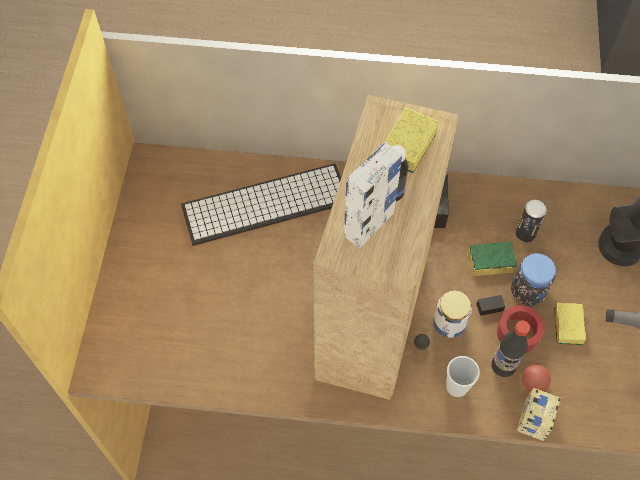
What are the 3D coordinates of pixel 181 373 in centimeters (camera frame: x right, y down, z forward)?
(-33.4, 32.2, 210.7)

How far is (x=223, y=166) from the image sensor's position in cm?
240.3

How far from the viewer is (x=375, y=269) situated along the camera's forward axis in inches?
62.05

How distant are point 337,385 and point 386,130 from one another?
677mm

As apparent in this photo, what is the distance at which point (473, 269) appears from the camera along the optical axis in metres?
2.218

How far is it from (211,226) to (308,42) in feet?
5.566

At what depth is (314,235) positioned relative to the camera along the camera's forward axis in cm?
229.6

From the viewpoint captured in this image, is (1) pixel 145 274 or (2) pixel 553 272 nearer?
(2) pixel 553 272

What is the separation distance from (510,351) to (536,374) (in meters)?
0.111

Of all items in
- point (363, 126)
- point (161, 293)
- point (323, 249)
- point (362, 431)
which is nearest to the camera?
point (323, 249)

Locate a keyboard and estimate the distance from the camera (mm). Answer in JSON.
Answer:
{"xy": [261, 204], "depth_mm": 2323}

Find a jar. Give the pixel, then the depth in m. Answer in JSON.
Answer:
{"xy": [452, 313], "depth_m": 2.064}

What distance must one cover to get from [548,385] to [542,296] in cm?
23.0

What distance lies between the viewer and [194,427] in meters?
2.924

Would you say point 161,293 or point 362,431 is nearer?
point 161,293

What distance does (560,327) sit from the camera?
2.135 metres

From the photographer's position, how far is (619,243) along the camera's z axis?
221.4 centimetres

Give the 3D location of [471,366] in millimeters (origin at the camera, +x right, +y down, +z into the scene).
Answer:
(352, 294, 2030)

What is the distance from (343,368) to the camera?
198.3 centimetres
